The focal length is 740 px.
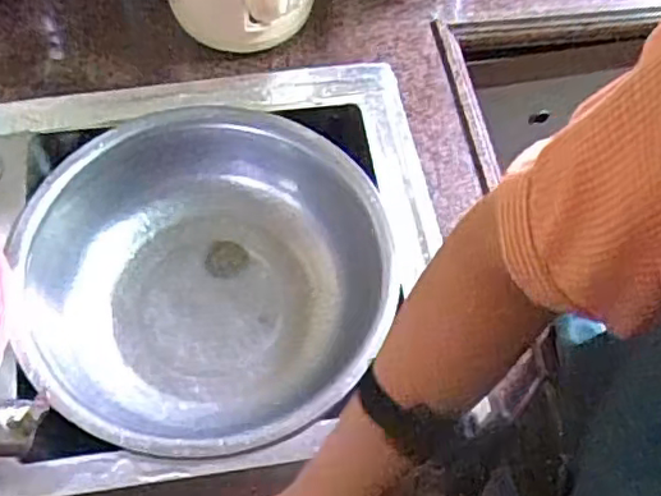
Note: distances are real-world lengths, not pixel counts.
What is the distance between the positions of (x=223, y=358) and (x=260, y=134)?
23.2 cm

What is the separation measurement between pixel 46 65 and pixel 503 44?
514mm

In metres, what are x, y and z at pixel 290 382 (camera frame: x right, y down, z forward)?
(-0.038, 0.129, 0.709)

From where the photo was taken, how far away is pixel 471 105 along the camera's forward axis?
775mm

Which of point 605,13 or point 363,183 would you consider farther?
point 605,13

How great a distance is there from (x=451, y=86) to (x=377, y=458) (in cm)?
44.0

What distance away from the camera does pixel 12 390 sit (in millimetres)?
555

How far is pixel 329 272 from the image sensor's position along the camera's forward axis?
2.476ft

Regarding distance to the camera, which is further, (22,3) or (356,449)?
(22,3)

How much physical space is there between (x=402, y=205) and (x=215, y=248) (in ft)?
0.667

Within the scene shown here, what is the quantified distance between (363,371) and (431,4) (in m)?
0.460

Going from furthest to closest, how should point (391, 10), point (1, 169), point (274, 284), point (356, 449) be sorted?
1. point (391, 10)
2. point (274, 284)
3. point (1, 169)
4. point (356, 449)

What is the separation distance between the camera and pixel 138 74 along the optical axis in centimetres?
77.8

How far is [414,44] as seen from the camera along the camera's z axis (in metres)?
0.821

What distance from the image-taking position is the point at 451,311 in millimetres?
441

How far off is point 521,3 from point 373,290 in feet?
1.317

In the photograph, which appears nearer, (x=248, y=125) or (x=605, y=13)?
(x=248, y=125)

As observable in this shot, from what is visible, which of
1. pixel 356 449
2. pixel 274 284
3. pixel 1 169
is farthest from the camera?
pixel 274 284

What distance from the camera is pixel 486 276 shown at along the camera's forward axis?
16.89 inches

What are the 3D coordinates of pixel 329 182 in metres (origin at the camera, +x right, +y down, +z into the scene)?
(-0.001, -0.067, 0.749)

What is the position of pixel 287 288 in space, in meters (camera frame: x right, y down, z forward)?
(-0.045, 0.041, 0.763)

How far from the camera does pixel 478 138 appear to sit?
2.468 feet

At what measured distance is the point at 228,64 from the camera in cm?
78.0
